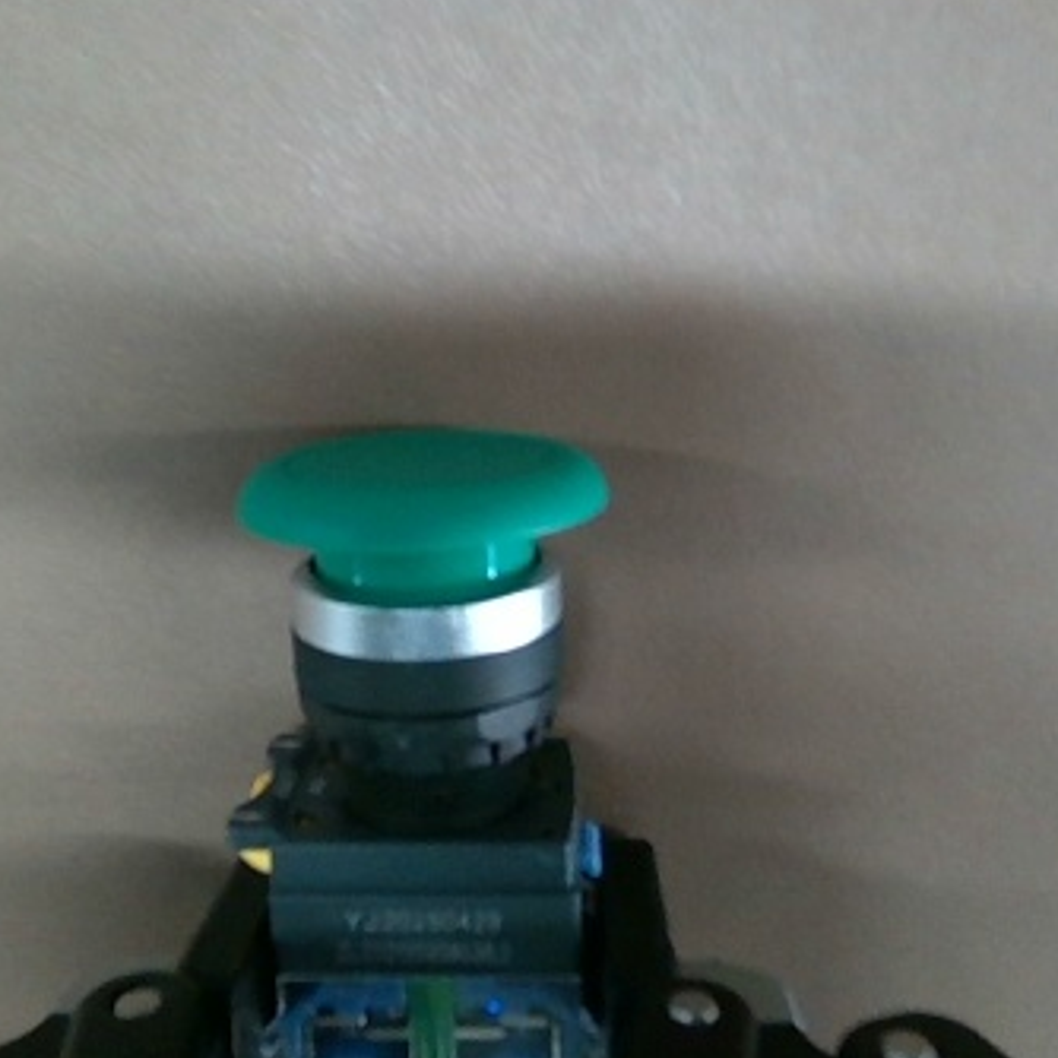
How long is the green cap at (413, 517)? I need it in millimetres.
38
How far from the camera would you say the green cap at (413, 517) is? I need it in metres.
0.126
